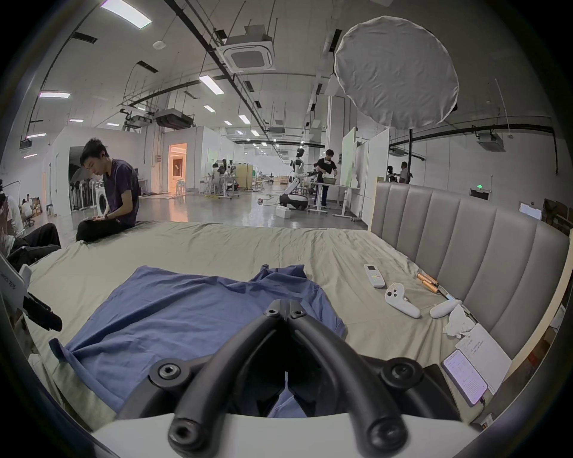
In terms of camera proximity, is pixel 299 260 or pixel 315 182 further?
pixel 315 182

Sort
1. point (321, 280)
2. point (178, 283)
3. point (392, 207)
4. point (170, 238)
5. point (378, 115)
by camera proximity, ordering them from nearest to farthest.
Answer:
1. point (178, 283)
2. point (321, 280)
3. point (170, 238)
4. point (392, 207)
5. point (378, 115)

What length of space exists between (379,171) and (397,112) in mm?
1863

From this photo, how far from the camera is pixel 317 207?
4147mm

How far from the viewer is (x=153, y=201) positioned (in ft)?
15.339

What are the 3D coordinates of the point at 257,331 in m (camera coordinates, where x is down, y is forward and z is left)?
(0.050, 0.073, 0.014)

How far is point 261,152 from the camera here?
6777 millimetres

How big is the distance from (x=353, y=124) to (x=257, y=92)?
13.420 ft

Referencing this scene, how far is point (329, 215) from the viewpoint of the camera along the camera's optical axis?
3826mm

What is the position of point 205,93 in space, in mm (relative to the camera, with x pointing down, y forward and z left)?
(-5373, 4743, 3196)

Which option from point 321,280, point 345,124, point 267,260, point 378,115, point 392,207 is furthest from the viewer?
point 345,124

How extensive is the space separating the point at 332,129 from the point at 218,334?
639.2 cm

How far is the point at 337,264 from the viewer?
2.047 ft

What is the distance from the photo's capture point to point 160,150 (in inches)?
220.41

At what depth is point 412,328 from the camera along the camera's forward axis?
0.978 ft

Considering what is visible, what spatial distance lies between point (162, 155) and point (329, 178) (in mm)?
7155

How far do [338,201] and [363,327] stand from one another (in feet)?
16.452

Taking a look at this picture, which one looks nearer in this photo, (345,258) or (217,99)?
(345,258)

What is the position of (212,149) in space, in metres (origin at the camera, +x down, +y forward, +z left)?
(-3.533, 6.510, 3.281)

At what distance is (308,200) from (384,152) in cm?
216.0

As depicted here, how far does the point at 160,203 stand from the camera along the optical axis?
14.197ft

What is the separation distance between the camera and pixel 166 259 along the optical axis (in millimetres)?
539

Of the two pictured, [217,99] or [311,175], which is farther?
[217,99]
